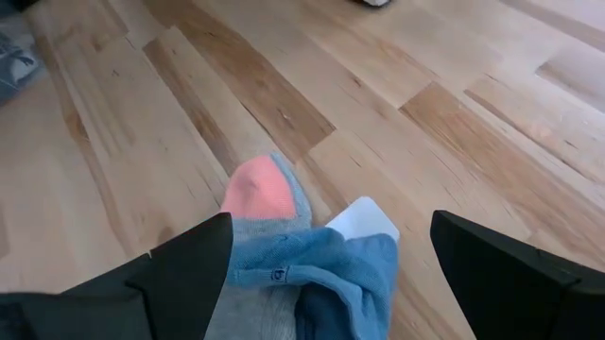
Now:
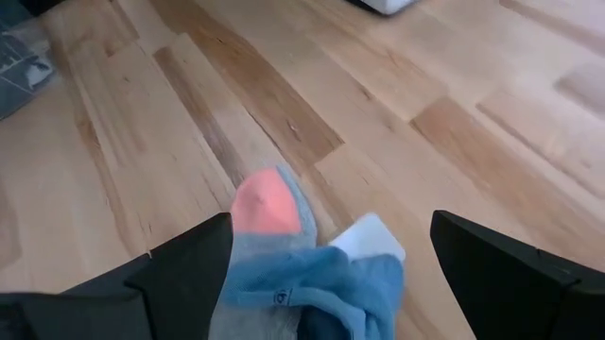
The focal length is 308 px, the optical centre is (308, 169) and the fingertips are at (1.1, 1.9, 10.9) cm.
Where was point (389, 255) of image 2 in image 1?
[384, 235]
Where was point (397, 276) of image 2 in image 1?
[392, 254]
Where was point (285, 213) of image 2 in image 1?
[281, 199]
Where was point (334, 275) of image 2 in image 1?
[330, 254]
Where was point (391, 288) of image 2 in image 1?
[386, 265]
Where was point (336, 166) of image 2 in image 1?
[329, 152]
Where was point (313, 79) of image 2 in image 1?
[305, 69]
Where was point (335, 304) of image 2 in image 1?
[332, 280]
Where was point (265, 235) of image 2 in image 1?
[260, 220]
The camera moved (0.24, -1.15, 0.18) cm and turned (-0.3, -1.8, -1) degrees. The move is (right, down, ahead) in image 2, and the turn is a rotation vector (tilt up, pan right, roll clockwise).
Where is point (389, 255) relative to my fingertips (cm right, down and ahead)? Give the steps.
Same point in image 1: (384, 235)
Lens distortion: small
With the camera's turn undone = (384, 235) rotated by (0.3, 1.8, 1) degrees = (393, 235)
Parallax in y = 235 - 255 = -20 px
Pixels from centre = 235 - 169 = 66 px
Depth = (focal length * move down - pixels from centre * move ahead) / parallax = (308 * (-1.15) - 66 * 0.18) / (-20) = (-354.2 - 11.88) / (-20) = -366.08 / (-20) = 18.3 cm
Right of the camera = (x - centre x) * depth / focal length = (389 - 308) * 18.3 / 308 = 4.8 cm
Down from the camera = (y - centre y) * depth / focal length = (255 - 169) * 18.3 / 308 = 5.1 cm
Offset = (right, down, depth) - fingertips = (4.8, 5.1, 18.3) - (1.1, 1.9, 10.9) = (3.7, 3.2, 7.4) cm
Is that point where the fingertips would close? no
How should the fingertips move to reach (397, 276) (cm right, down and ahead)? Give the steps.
Same point in image 1: (392, 254)
Lens distortion: small
With the camera's turn undone = (392, 254) rotated by (0.3, 1.8, 1) degrees = (401, 255)
Parallax in y = 255 - 276 = -21 px
Pixels from centre = 255 - 169 = 86 px
Depth = (focal length * move down - pixels from centre * move ahead) / parallax = (308 * (-1.15) - 86 * 0.18) / (-21) = (-354.2 - 15.48) / (-21) = -369.68 / (-21) = 17.6 cm
Right of the camera = (x - centre x) * depth / focal length = (397 - 308) * 17.6 / 308 = 5.1 cm
Down from the camera = (y - centre y) * depth / focal length = (276 - 169) * 17.6 / 308 = 6.1 cm
Offset = (right, down, depth) - fingertips = (5.1, 6.1, 17.6) - (1.1, 1.9, 10.9) = (4.0, 4.2, 6.7) cm
Is that point where the fingertips would close? no
